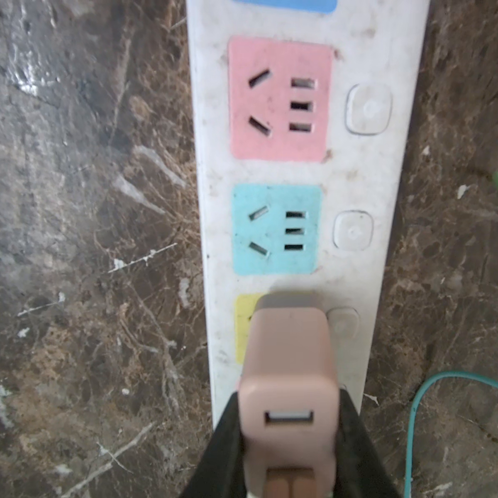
From the light blue socket at (278, 230), how far is the pink socket at (280, 98)?
(A) 0.043 m
(B) 0.189 m
(C) 0.397 m
(D) 0.090 m
A
From the white power strip at (366, 172), how far is the pink plug at (290, 370)?
(A) 0.137 m
(B) 0.072 m
(C) 0.260 m
B
How wide is the pink socket at (280, 98) where the fingers would close on it?
(A) 0.021 m
(B) 0.034 m
B
width of the light blue socket at (278, 230)?
(A) 0.034 m
(B) 0.059 m
A
What depth does the camera see the pink socket at (280, 98) at?
(A) 0.093 m
(B) 0.044 m
(C) 0.416 m
(D) 0.197 m
A
Estimate the camera's range to the white power strip.
(A) 0.205 m
(B) 0.106 m
(C) 0.398 m
(D) 0.773 m
B
